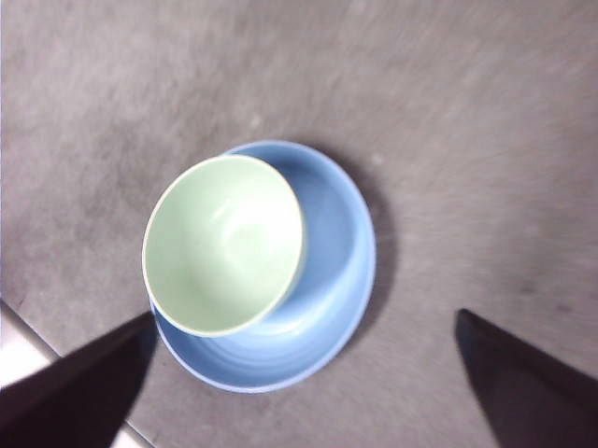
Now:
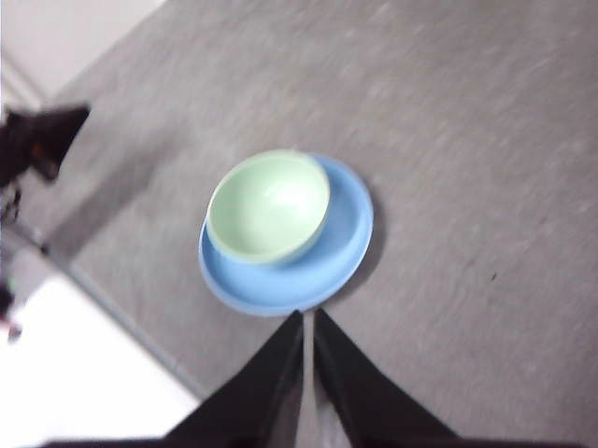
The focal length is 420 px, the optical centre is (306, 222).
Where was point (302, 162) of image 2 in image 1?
[259, 166]
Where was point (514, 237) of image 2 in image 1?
[593, 243]
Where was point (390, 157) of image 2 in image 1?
[392, 120]
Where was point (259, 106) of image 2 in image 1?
[203, 57]
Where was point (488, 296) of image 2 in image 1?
[555, 344]
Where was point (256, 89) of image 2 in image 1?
[195, 28]
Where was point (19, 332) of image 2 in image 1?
out of view
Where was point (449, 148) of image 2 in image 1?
[482, 95]
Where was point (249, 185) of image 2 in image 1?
[196, 201]
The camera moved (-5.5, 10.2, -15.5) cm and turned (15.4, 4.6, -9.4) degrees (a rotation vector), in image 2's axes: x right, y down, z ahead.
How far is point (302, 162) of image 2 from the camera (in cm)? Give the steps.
In image 1: (259, 166)
Lens distortion: small
With the camera's turn undone = (259, 166) rotated by (-15.4, -4.6, 9.4) degrees = (225, 269)
Shift in y = 269 - 162 = 107 px
Pixels from centre = 269 - 222 = 47 px
Depth = (focal length * move down - pixels from centre * move ahead) / shift = (420 * 10.2 - 47 * (-15.5)) / 107 = (4284 - (-728.5)) / 107 = 5012.5 / 107 = 46.8 cm
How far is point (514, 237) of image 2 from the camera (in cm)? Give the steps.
In image 1: (593, 243)
Lens distortion: small
With the camera's turn undone = (593, 243) rotated by (-15.4, -4.6, 9.4) degrees = (546, 402)
Shift in y = 402 - 237 = 165 px
Pixels from centre = 402 - 222 = 180 px
Depth = (focal length * move down - pixels from centre * move ahead) / shift = (420 * 10.2 - 180 * (-15.5)) / 165 = (4284 - (-2790)) / 165 = 7074 / 165 = 42.9 cm
